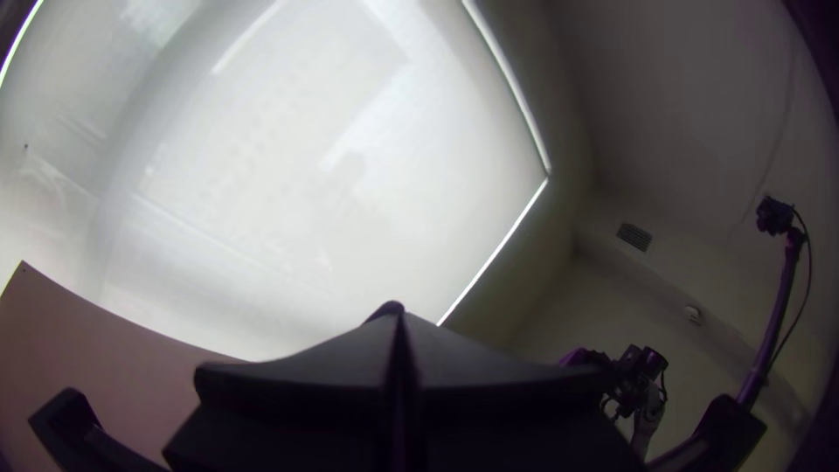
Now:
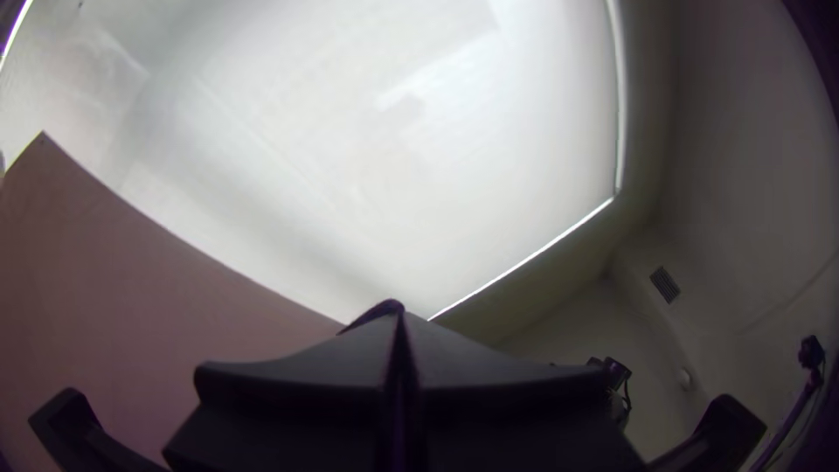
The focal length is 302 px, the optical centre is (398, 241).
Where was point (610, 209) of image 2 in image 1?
[549, 189]
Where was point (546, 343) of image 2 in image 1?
[544, 336]
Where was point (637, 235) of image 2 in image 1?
[591, 202]
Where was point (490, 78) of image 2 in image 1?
[378, 118]
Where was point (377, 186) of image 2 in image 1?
[314, 247]
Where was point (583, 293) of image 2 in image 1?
[561, 276]
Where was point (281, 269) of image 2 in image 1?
[258, 345]
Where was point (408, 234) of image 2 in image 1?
[360, 281]
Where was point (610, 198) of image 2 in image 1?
[545, 180]
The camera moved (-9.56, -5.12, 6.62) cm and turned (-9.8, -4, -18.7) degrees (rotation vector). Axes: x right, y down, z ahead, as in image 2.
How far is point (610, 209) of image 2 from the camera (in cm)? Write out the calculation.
Match in image 1: (549, 189)
Lens distortion: too large to triangulate
Depth ≈ 121.8 cm
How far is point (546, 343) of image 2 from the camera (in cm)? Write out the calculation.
Match in image 1: (544, 336)
Lens distortion: too large to triangulate
Depth ≈ 184.7 cm
